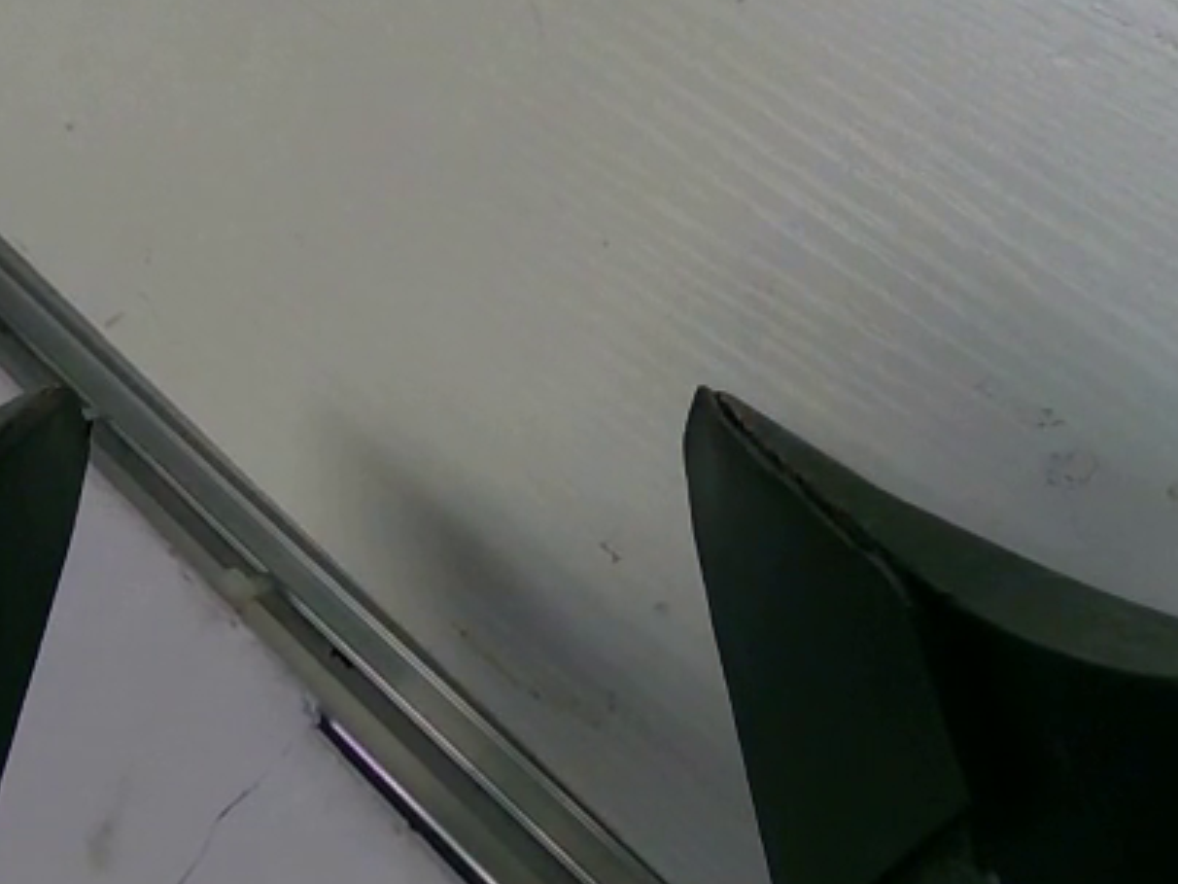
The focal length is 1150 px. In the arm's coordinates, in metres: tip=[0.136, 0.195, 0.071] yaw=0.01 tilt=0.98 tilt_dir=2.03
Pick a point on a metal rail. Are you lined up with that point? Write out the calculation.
Metal rail: pixel (500, 815)
Going straight down, the gripper lands at: (584, 369)
Gap right in the picture ≈ -0.018 m
Gap up in the picture ≈ -0.087 m
Picture right, in the arm's axes = (cos(yaw), sin(yaw)) = (cos(0.01), sin(0.01)) = (1.000, 0.010)
Picture up, in the arm's axes = (-sin(yaw), cos(yaw)) = (-0.010, 1.000)
Move = gap right * picture right + gap up * picture up = -0.018 * (1.000, 0.010) + (-0.087) * (-0.010, 1.000) = (-0.017, -0.087) m
Target = tip + move = (0.136, 0.195) + (-0.017, -0.087) = (0.119, 0.108) m
Length of the move = sqrt((-0.017)^2 + (-0.087)^2) = 0.089 m
Lined up (within 0.02 m)? 0.089 >= 0.02, so no
